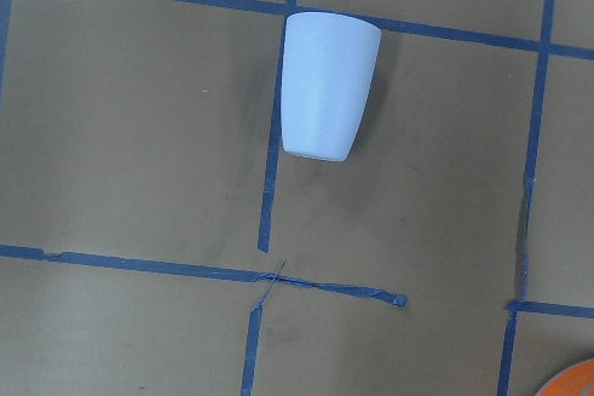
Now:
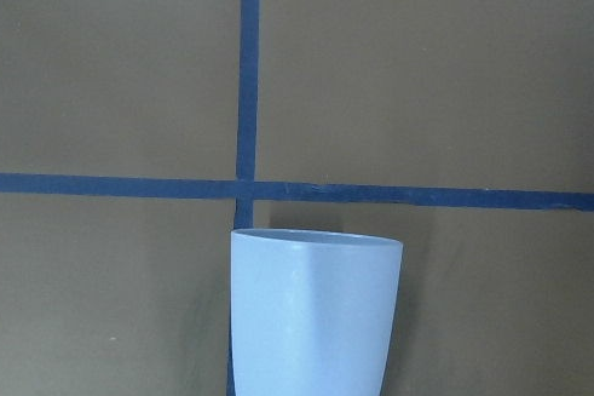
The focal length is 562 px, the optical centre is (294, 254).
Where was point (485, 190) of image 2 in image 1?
[431, 26]
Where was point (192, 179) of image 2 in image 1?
[259, 0]
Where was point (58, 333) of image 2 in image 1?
[172, 85]
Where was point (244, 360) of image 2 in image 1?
[291, 85]
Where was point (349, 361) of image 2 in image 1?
[348, 85]
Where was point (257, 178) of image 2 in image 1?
[297, 4]
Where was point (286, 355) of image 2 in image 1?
[315, 77]
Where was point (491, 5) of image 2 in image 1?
out of view
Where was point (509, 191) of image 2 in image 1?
[445, 28]
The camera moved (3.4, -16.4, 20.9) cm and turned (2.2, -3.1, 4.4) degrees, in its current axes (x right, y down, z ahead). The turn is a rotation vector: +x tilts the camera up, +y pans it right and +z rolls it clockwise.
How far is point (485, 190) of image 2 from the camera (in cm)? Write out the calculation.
Match in image 1: (431, 26)
Lens distortion: small
Corrected for the turn = (431, 26) rotated by (-2.2, 3.1, -4.4) degrees = (444, 37)
Disparity in y = 37 - 190 = -153 px
Pixels from centre = 37 - 254 = -217 px
Depth = (focal length * move down - pixels from centre * move ahead) / disparity = (562 * (-16.4) - (-217) * 20.9) / (-153) = (-9216.8 - (-4535.3)) / (-153) = -4681.5 / (-153) = 30.6 cm
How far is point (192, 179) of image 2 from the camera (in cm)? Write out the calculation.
Match in image 1: (259, 0)
Lens distortion: small
Corrected for the turn = (259, 0) rotated by (-2.2, 3.1, -4.4) degrees = (272, 28)
Disparity in y = 28 - 179 = -151 px
Pixels from centre = 28 - 254 = -226 px
Depth = (focal length * move down - pixels from centre * move ahead) / disparity = (562 * (-16.4) - (-226) * 20.9) / (-151) = (-9216.8 - (-4723.4)) / (-151) = -4493.4 / (-151) = 29.8 cm
